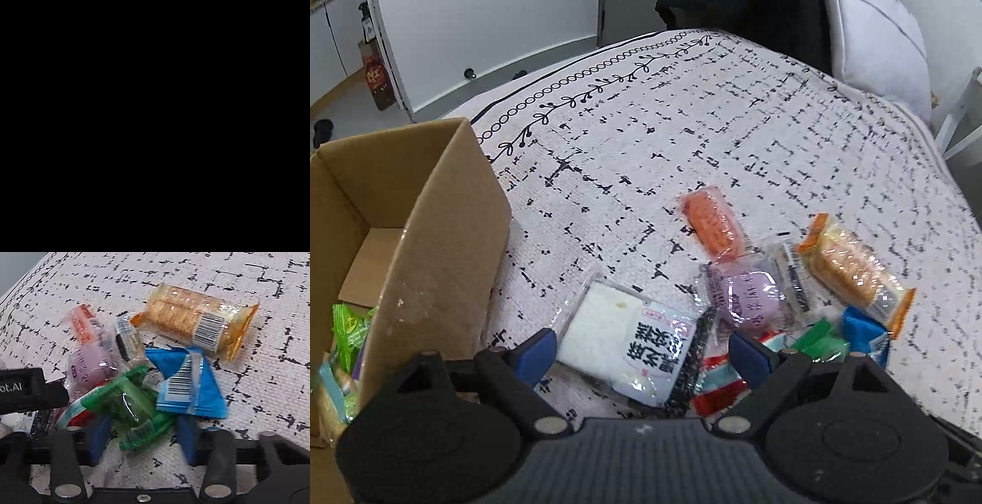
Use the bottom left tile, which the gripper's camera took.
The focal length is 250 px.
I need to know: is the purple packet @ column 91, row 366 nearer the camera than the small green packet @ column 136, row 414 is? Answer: No
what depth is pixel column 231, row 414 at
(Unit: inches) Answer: 5.9 inches
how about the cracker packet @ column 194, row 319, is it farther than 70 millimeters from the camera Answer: Yes
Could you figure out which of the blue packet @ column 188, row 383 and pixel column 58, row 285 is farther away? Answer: Pixel column 58, row 285
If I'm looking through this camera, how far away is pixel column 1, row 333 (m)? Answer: 0.325 meters
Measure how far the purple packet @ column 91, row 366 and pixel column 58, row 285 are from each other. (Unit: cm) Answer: 19.3 centimeters
